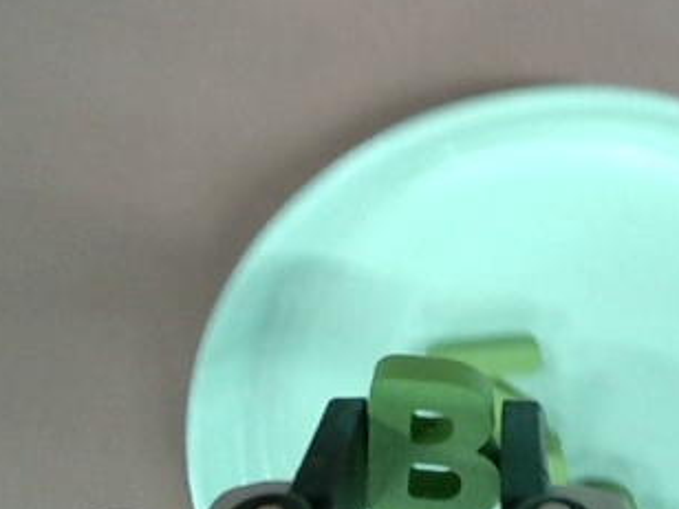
[request] What's the range from the camera to pixel (362, 309)?
[A] 6.4 inches
[B] 9.4 inches
[reply] [B] 9.4 inches
[request] What depth would a depth sensor at the camera report for pixel (56, 58)?
[A] 9.3 inches
[B] 5.5 inches
[reply] [A] 9.3 inches
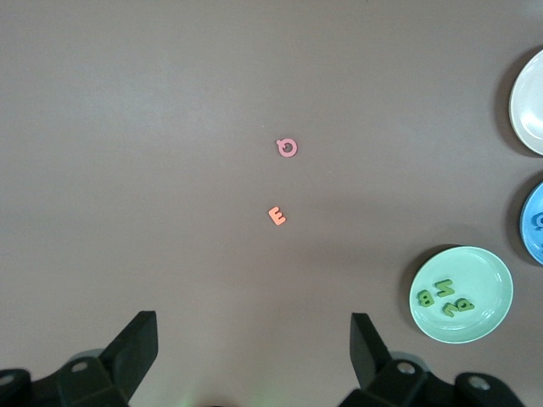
[request] What's the range from the camera to pixel (514, 104)?
[A] 11.5 inches
[B] 22.5 inches
[C] 3.0 inches
[D] 5.8 inches
[reply] [B] 22.5 inches
[request] What depth would a depth sensor at the camera report for pixel (284, 380)?
[A] 17.9 inches
[B] 26.8 inches
[reply] [B] 26.8 inches
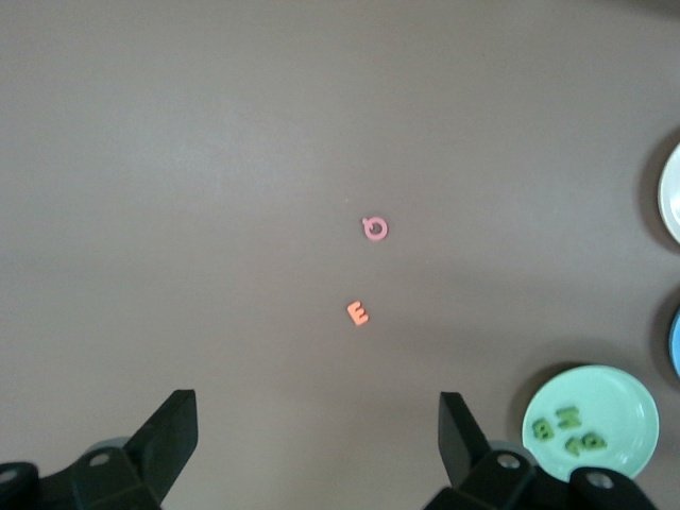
[request] What's the range from the camera to pixel (105, 407)?
[A] 47.6 inches
[B] 25.3 inches
[reply] [B] 25.3 inches
[request] What depth would a depth sensor at the camera report for pixel (106, 170)?
[A] 23.6 inches
[B] 15.6 inches
[reply] [A] 23.6 inches
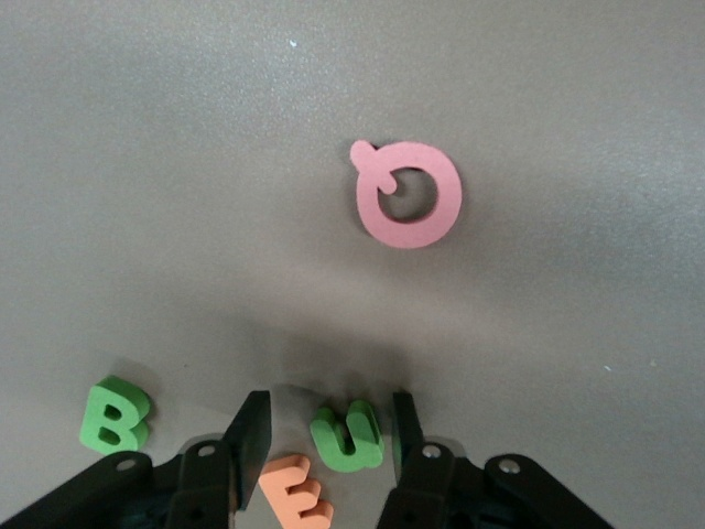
[request] What's the range from the camera to pixel (498, 211)?
[A] 5.3 inches
[B] 8.9 inches
[reply] [A] 5.3 inches
[request] What depth would a depth sensor at the camera report for pixel (295, 147)?
[A] 5.5 inches
[B] 11.7 inches
[reply] [A] 5.5 inches
